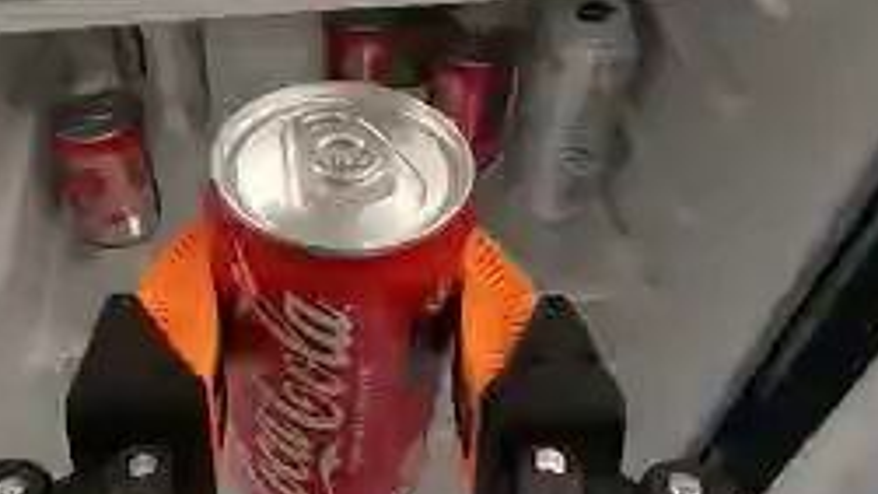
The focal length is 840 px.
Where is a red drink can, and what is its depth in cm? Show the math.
Location: (110, 190)
Endpoints: (90, 97), (120, 245)
Size in the image = √((120 − 90)² + (245 − 97)²) = 151 px
Real size ≈ 10.0 cm
Depth = focal length × real size ÷ size in the image = 840 × 10.0 ÷ 151 = 55.6 cm
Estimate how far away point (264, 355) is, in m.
0.14
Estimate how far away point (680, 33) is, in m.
0.47
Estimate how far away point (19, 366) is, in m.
0.49
